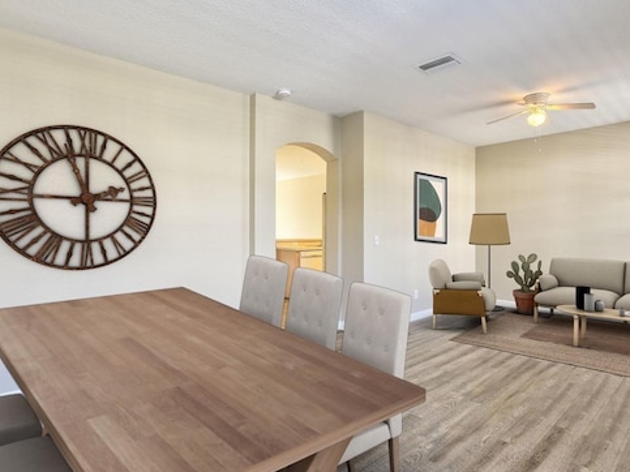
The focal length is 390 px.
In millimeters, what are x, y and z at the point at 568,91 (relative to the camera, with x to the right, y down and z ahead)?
(2572, -1462, 3861)

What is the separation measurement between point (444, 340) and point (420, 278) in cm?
128

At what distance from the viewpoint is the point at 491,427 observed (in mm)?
2425

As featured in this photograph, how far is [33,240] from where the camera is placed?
2927 mm

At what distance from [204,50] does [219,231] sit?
1666mm

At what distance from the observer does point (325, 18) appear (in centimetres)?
256

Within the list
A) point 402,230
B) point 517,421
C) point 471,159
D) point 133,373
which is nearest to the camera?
point 133,373

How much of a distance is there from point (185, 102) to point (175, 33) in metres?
0.93

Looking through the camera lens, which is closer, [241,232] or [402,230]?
[241,232]

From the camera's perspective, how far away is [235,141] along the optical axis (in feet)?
13.2

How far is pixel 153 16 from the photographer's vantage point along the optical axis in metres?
2.59

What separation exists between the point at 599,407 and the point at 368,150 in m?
3.30

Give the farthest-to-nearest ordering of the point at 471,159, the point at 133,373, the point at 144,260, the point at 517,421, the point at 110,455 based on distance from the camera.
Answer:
the point at 471,159 → the point at 144,260 → the point at 517,421 → the point at 133,373 → the point at 110,455

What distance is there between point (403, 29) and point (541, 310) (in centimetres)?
491

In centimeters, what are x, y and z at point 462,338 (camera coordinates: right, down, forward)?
(168, 116, 439)

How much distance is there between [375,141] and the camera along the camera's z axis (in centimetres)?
478

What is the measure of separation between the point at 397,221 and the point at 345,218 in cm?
73

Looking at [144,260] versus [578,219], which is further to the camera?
[578,219]

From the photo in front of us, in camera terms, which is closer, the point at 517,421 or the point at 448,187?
the point at 517,421

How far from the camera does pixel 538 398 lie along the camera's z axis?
2.83m

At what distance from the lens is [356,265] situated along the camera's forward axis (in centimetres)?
474

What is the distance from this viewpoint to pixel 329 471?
3.69ft

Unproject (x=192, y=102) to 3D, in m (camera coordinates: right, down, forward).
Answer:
(-1.16, -1.28, 3.73)
